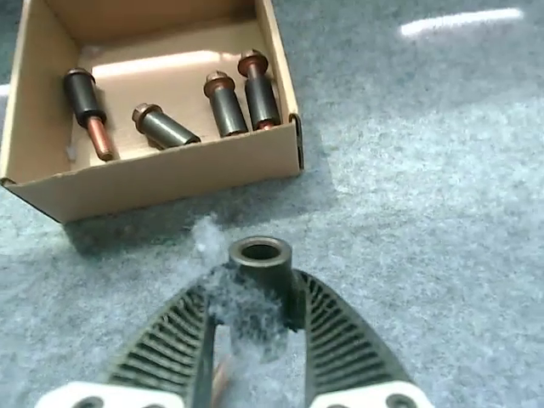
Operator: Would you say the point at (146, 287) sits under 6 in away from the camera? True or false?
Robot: False
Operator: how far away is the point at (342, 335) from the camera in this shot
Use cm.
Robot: Approximately 9.3 cm.
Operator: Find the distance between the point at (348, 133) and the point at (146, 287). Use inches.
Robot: Straight line: 5.9 in.
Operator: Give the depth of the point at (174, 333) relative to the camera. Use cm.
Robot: Around 9.1 cm.
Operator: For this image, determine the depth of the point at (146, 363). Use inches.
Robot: It's about 3.2 in away.
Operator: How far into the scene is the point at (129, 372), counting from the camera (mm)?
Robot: The point at (129, 372) sits about 79 mm away.
